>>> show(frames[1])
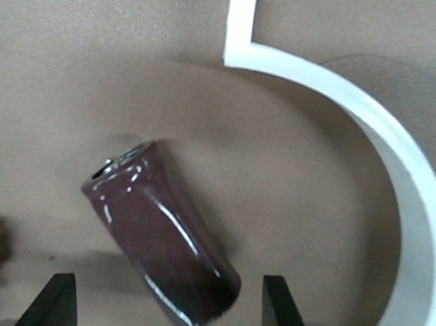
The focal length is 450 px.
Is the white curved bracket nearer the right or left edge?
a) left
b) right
b
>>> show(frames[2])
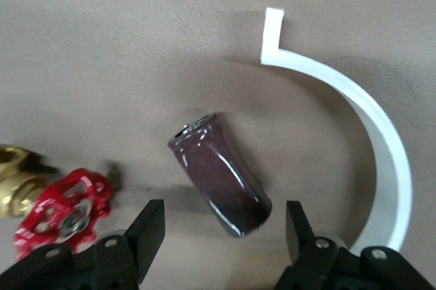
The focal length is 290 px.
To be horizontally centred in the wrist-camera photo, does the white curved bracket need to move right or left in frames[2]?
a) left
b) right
a
